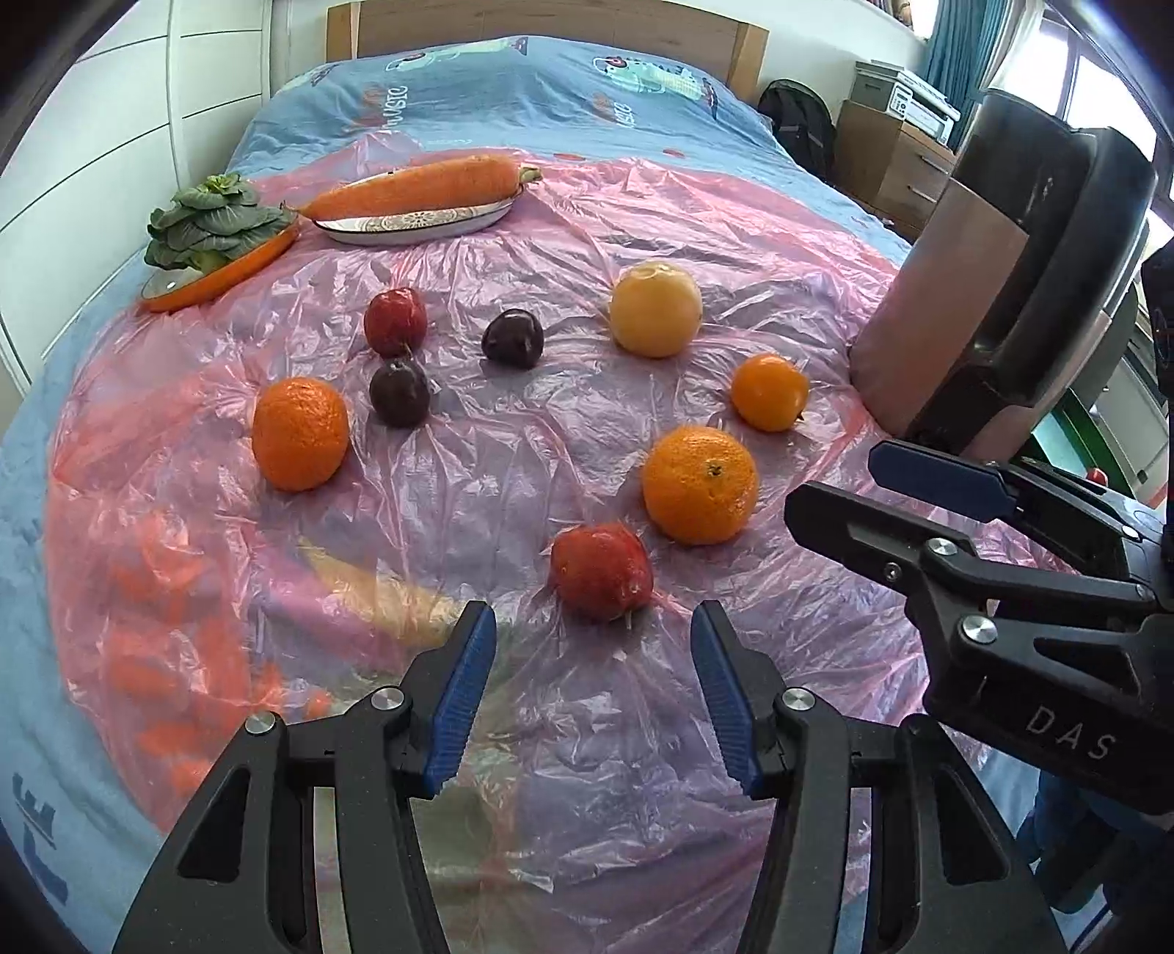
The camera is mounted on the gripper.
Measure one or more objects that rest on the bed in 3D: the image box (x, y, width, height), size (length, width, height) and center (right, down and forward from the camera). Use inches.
1. orange fruit: [642, 426, 117, 119]; [1.6, 1.4, 0.8]; [1.6, 0.1, 6.3] in

